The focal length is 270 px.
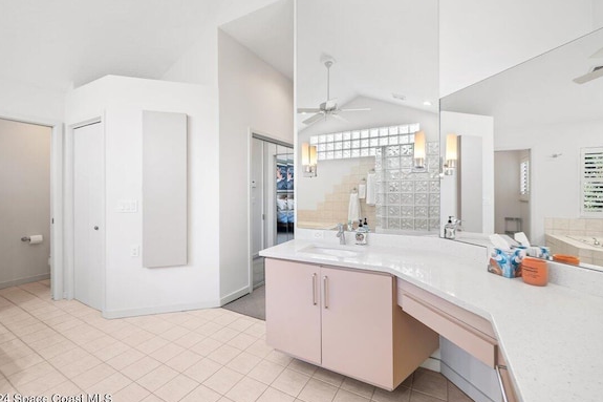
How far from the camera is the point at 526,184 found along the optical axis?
53.0 inches

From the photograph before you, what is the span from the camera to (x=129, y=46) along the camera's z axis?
312cm

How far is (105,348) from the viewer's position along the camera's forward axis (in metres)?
2.28

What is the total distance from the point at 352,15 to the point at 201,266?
280 centimetres

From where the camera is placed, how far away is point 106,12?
2704 millimetres

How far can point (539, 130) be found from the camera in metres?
1.29

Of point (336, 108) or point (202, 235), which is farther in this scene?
point (202, 235)

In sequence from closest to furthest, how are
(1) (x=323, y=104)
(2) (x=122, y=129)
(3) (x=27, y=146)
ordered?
1. (1) (x=323, y=104)
2. (2) (x=122, y=129)
3. (3) (x=27, y=146)

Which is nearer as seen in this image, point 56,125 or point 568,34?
point 568,34

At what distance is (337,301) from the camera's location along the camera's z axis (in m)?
1.68

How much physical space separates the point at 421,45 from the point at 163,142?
251 cm

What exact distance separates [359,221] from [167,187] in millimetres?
1977

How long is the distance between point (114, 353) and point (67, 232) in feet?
6.04

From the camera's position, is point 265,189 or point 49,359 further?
point 265,189

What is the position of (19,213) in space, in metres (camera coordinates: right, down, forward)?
(-3.87, 0.17, 3.83)

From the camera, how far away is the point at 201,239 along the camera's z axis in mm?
2990

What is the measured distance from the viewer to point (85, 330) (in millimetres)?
2586

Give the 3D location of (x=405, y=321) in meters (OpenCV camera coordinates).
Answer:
(0.61, 0.70, 1.59)

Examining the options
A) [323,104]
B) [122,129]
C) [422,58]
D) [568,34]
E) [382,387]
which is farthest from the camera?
[122,129]

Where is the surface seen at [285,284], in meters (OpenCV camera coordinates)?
(-0.10, 0.57, 1.87)

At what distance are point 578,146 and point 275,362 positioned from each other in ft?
7.18

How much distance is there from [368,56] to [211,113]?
1731 mm

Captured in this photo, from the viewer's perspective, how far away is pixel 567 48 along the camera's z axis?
1.22 m
